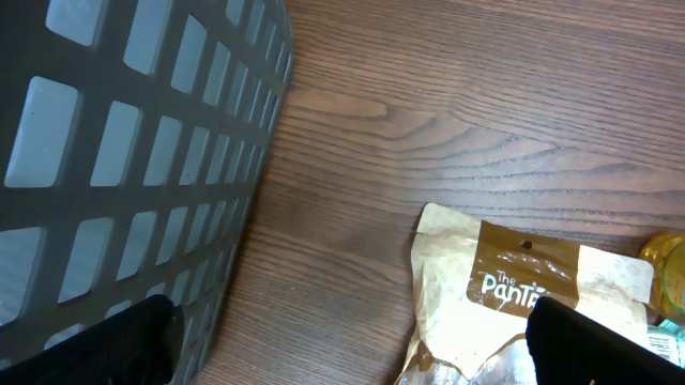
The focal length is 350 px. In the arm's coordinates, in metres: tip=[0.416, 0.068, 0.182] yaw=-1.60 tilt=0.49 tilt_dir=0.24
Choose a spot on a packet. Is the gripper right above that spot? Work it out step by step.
Packet: pixel (486, 267)
Where the gripper would land: (374, 239)
Error right in the picture ≈ 0.078 m
Error up in the picture ≈ -0.015 m
Picture right, in the arm's axes = (cos(yaw), sin(yaw)) = (cos(-1.60), sin(-1.60)) = (-0.029, -1.000)
Picture up, in the arm's axes = (-sin(yaw), cos(yaw)) = (1.000, -0.029)
Move = error right × picture right + error up × picture up = 0.078 × (-0.029, -1.000) + (-0.015) × (1.000, -0.029) = (-0.017, -0.078) m
Target = tip + move = (0.416, 0.068) + (-0.017, -0.078) = (0.399, -0.010) m
Length of the move = √((-0.017)² + (-0.078)²) = 0.080 m
Lined up (within 0.02 m)? 0.080 ≥ 0.02, so no
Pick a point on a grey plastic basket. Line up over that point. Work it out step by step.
Grey plastic basket: pixel (143, 83)
Where the gripper would land: (374, 239)
Error right in the picture ≈ -0.077 m
Error up in the picture ≈ 0.074 m
Picture right, in the arm's axes = (cos(yaw), sin(yaw)) = (cos(-1.60), sin(-1.60)) = (-0.029, -1.000)
Picture up, in the arm's axes = (-sin(yaw), cos(yaw)) = (1.000, -0.029)
Move = error right × picture right + error up × picture up = -0.077 × (-0.029, -1.000) + 0.074 × (1.000, -0.029) = (0.076, 0.075) m
Target = tip + move = (0.416, 0.068) + (0.076, 0.075) = (0.492, 0.143) m
Length of the move = √(0.076² + 0.075²) = 0.107 m
Lined up before the move (within 0.02 m)? 0.107 ≥ 0.02, so no
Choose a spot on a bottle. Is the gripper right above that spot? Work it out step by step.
Bottle: pixel (661, 251)
Where the gripper would land: (374, 239)
Error right in the picture ≈ 0.193 m
Error up in the picture ≈ -0.001 m
Picture right, in the arm's axes = (cos(yaw), sin(yaw)) = (cos(-1.60), sin(-1.60)) = (-0.029, -1.000)
Picture up, in the arm's axes = (-sin(yaw), cos(yaw)) = (1.000, -0.029)
Move = error right × picture right + error up × picture up = 0.193 × (-0.029, -1.000) + (-0.001) × (1.000, -0.029) = (-0.007, -0.193) m
Target = tip + move = (0.416, 0.068) + (-0.007, -0.193) = (0.409, -0.125) m
Length of the move = √((-0.007)² + (-0.193)²) = 0.193 m
Lined up (within 0.02 m)? 0.193 ≥ 0.02, so no
